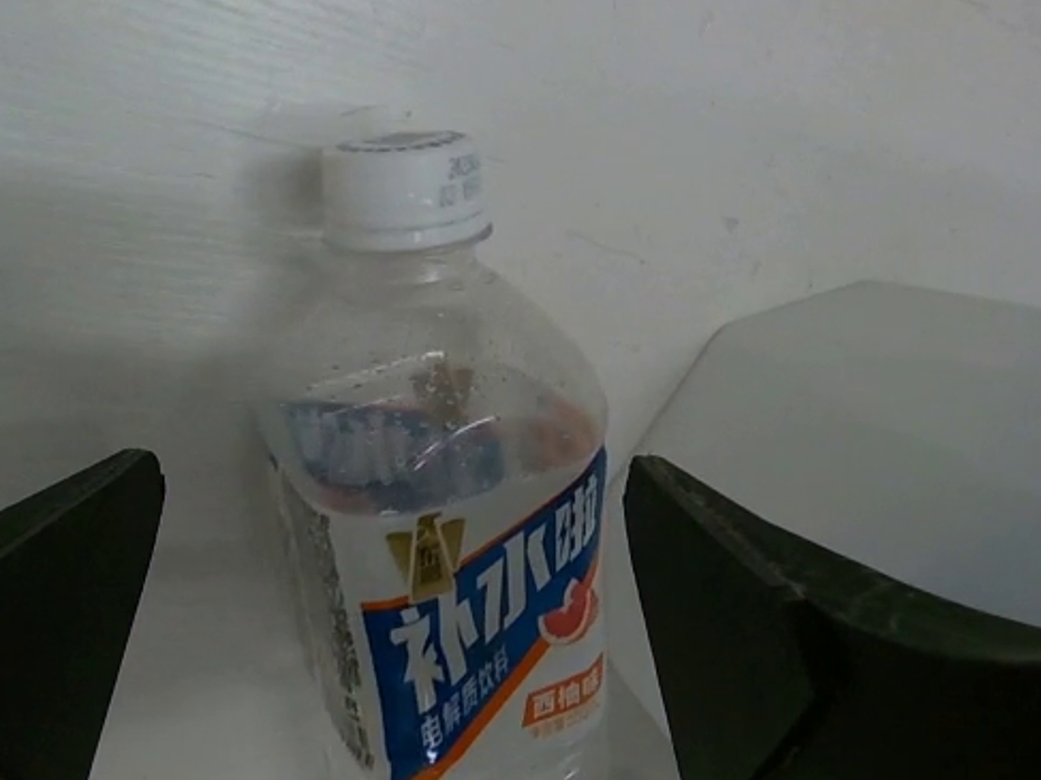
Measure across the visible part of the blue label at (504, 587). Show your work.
True span ≈ 6.1 cm
Opposite edges: (380, 712), (604, 488)
Apparent span = √((604 − 380)² + (712 − 488)²) = 317 px
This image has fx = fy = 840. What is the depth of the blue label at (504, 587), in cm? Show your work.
Depth = focal length × true span / apparent span = 840 × 6.1 / 317 = 16.2 cm
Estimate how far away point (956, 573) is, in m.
0.15
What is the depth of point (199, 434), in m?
0.19
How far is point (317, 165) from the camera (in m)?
0.18
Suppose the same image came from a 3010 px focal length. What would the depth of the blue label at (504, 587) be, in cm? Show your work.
Depth = focal length × true span / apparent span = 3010 × 6.1 / 317 = 57.9 cm
